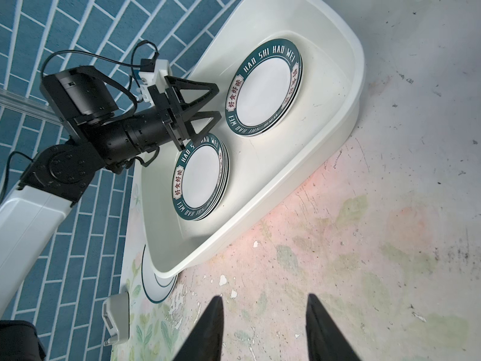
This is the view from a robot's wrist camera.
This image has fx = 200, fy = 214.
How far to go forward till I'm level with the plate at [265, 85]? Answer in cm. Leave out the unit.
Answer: 38.1
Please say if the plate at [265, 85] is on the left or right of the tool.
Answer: right
